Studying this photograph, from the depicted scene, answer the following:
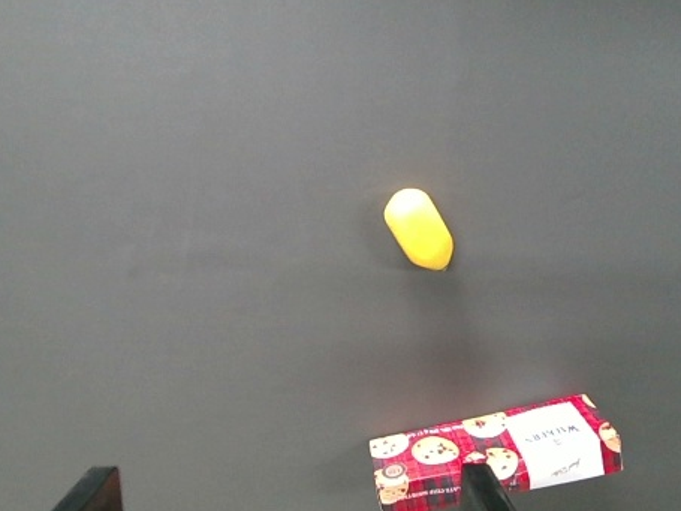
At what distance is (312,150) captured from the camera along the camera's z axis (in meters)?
0.57

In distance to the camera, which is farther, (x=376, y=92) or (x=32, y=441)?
(x=32, y=441)

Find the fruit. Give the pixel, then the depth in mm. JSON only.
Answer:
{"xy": [419, 228], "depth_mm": 539}

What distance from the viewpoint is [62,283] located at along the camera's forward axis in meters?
0.59

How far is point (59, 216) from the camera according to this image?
575 millimetres

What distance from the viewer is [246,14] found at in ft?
1.78

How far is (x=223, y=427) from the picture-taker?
61.8 centimetres

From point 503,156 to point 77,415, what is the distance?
1.706ft

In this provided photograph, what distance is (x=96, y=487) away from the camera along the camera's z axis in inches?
4.87

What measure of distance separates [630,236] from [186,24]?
0.48 metres

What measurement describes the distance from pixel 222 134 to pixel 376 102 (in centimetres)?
15.1

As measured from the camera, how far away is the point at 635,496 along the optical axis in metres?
0.64

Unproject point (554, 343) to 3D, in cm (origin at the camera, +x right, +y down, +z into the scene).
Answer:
(22.4, 9.3, 60.9)

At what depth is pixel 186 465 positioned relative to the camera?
62.5 cm

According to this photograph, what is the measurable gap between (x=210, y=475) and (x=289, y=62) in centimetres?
44.2

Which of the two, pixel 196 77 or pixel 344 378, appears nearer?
pixel 196 77

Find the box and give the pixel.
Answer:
(494,456)

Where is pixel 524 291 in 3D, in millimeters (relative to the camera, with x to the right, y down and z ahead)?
(189, 37, 598)
